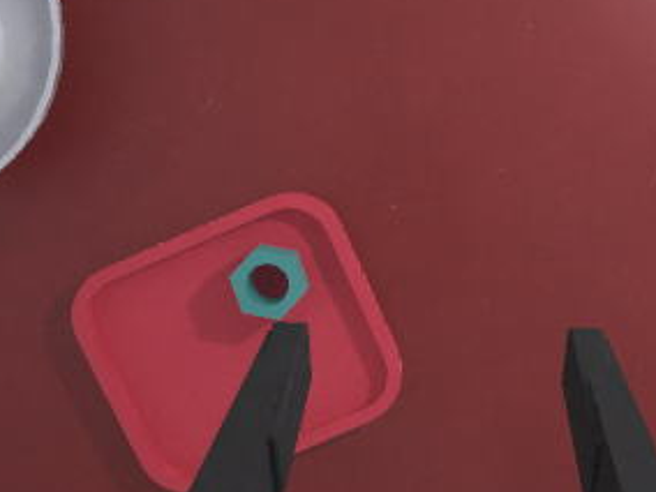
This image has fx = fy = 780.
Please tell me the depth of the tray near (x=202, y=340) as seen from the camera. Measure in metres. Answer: 0.414m
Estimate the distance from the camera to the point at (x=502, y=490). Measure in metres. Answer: 0.416m
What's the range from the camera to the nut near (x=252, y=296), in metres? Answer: 0.395m
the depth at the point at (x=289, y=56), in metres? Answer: 0.392m
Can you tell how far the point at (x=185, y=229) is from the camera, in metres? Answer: 0.409m
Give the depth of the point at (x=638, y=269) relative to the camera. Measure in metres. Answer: 0.391m
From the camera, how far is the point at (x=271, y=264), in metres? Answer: 0.405m
